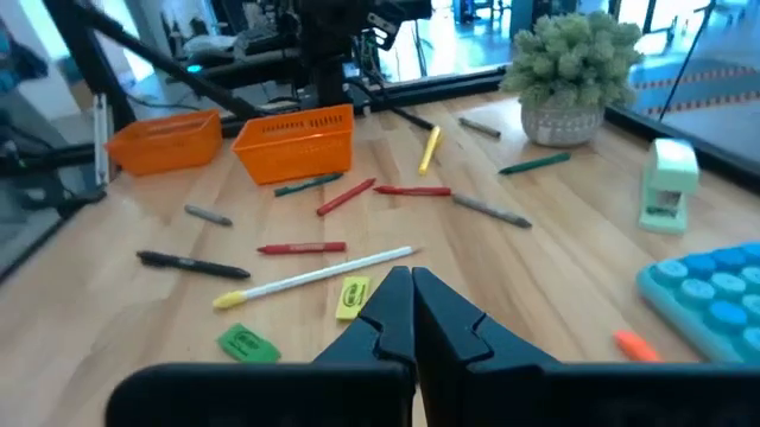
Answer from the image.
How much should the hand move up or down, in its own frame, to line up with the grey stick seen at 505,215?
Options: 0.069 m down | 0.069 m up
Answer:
0.069 m down
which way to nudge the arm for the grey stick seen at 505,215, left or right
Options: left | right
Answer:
right
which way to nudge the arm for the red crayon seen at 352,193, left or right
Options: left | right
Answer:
left
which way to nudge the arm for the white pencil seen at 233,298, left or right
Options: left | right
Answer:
left
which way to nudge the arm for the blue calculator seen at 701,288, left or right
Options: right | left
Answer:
right
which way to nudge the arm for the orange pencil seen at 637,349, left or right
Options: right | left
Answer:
right
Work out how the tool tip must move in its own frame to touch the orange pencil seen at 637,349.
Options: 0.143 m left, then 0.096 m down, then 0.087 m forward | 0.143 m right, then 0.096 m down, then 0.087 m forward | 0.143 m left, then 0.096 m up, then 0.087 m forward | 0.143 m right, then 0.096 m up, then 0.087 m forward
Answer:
0.143 m right, then 0.096 m down, then 0.087 m forward
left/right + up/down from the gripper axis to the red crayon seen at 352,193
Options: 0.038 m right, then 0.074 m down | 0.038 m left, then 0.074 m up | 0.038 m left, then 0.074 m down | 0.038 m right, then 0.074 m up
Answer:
0.038 m left, then 0.074 m down
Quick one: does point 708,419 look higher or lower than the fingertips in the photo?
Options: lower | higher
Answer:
lower
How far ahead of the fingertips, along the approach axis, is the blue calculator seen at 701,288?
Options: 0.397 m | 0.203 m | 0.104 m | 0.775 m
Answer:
0.104 m
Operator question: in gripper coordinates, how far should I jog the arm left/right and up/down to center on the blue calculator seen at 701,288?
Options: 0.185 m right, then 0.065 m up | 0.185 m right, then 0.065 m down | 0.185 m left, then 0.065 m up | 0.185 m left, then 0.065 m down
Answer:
0.185 m right, then 0.065 m down
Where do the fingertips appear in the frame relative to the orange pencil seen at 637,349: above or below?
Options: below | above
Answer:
above
